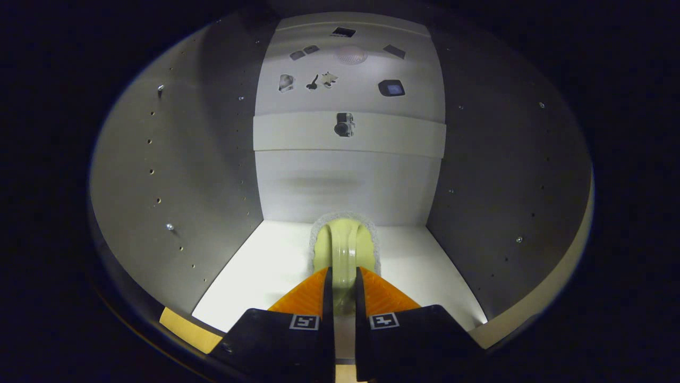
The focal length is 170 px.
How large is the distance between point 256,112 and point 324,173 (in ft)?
0.609

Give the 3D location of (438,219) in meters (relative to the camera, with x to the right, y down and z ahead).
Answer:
(0.176, 0.046, 0.290)

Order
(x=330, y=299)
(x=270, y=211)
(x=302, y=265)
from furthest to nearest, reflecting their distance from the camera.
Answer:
(x=270, y=211) > (x=302, y=265) > (x=330, y=299)

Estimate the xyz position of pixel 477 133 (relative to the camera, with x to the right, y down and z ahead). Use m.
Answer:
(0.186, -0.105, 0.174)

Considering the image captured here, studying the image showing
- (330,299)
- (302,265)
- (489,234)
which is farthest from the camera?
(302,265)

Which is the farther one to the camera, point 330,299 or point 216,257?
point 216,257

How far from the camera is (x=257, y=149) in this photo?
10.92 inches

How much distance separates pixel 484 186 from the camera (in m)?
0.173

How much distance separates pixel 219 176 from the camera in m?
0.193

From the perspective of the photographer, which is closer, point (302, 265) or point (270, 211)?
point (302, 265)

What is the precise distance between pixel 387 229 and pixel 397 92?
0.959 ft

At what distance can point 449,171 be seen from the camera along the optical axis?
258 mm

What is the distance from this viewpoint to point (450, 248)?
9.48 inches

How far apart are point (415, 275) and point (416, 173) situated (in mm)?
198

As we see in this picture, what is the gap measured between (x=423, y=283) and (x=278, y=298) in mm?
189

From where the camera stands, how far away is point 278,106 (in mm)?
248

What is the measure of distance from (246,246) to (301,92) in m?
0.314

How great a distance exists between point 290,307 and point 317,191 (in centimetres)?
25.1

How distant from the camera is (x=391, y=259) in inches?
9.67

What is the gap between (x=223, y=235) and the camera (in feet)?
0.664

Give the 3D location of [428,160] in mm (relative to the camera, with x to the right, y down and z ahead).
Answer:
(151, -78, 281)

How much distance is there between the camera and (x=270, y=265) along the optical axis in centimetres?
21.8

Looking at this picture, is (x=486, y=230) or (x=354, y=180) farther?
(x=354, y=180)
